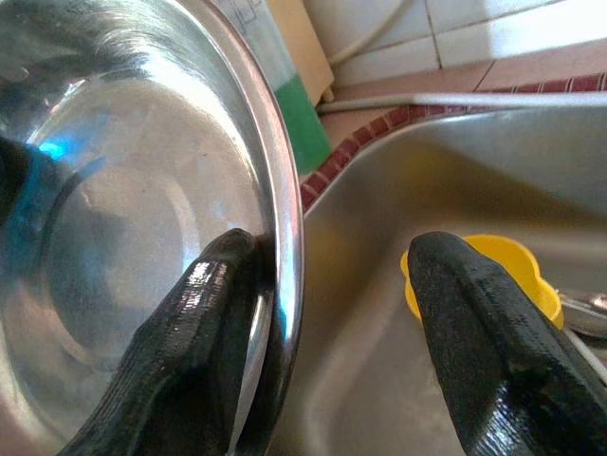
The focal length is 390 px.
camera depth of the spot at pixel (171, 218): 0.130 meters
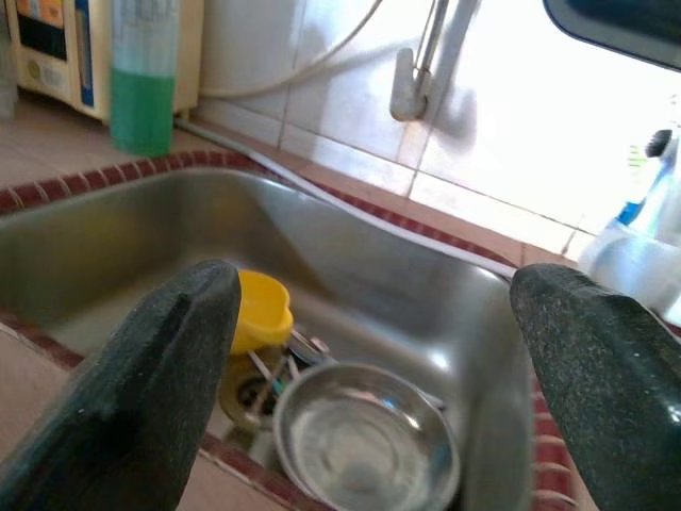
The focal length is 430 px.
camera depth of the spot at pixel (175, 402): 0.067 meters
